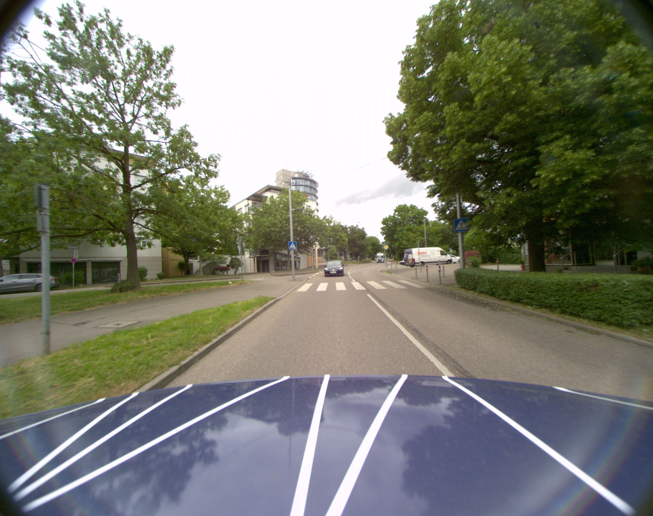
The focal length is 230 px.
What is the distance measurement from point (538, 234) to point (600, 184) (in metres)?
1.95

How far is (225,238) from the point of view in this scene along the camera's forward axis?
27.8 meters

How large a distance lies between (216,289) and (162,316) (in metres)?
6.23

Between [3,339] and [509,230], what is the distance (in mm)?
13645

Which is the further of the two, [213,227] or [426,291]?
[213,227]

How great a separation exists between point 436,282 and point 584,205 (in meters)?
8.92

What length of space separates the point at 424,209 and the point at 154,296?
186 ft

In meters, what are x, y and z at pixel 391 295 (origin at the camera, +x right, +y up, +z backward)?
(2.72, -1.49, -9.73)

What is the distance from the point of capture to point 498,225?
7.17m

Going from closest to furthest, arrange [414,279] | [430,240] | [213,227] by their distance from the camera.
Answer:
[213,227] → [414,279] → [430,240]

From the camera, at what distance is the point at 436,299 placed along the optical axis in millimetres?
8529

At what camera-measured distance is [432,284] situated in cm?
1280

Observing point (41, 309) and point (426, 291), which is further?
point (426, 291)

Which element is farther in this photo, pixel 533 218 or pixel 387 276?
pixel 387 276

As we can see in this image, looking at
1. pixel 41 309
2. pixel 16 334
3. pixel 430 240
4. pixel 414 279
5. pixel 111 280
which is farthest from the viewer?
pixel 430 240

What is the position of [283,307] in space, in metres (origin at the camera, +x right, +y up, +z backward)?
(-1.57, -1.65, -8.10)

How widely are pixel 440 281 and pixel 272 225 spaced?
25.6 m

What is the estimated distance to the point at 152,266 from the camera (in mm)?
30192

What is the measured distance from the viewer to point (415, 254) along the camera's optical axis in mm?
29092

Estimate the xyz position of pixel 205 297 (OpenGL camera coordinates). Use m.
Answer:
(-5.52, -1.68, -10.34)

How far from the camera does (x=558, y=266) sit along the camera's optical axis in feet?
41.0

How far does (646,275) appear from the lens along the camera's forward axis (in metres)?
9.06

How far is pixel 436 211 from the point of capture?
12045 mm
